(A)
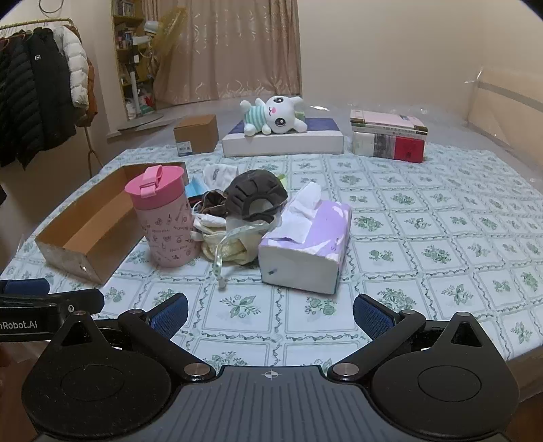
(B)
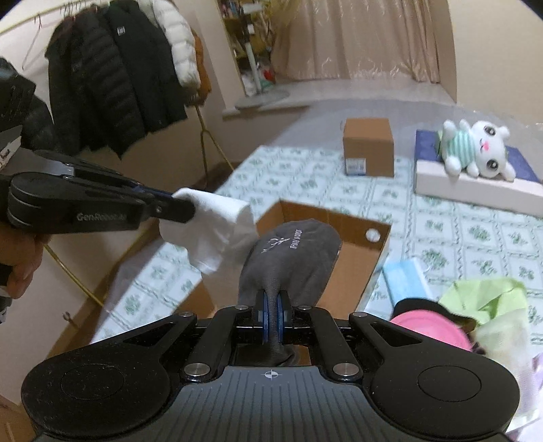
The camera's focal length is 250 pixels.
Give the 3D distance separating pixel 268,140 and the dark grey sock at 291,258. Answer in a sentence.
They're about 160.8cm apart.
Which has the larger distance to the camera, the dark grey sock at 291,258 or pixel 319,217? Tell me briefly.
Looks like pixel 319,217.
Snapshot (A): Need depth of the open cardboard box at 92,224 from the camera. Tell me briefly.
49.3cm.
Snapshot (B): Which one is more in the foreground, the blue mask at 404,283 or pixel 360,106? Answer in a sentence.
That's the blue mask at 404,283.
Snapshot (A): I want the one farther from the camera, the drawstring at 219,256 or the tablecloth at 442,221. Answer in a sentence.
That's the tablecloth.
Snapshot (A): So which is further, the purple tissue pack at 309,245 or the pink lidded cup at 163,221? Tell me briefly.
The pink lidded cup, by depth.
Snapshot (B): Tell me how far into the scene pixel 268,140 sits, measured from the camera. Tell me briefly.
Depth: 163.3cm.
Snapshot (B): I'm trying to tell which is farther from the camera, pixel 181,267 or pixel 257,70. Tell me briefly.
Pixel 257,70.
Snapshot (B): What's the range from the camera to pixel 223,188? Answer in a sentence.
It's 67.6cm away.
